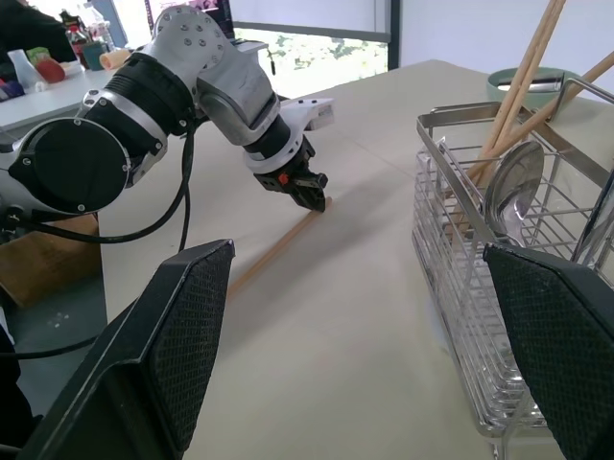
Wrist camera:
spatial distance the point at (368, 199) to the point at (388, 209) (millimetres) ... 31
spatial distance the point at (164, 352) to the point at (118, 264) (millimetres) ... 402
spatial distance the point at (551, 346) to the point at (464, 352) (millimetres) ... 218
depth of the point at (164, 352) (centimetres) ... 6.1
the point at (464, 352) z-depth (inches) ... 10.6
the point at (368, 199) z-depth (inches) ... 18.4
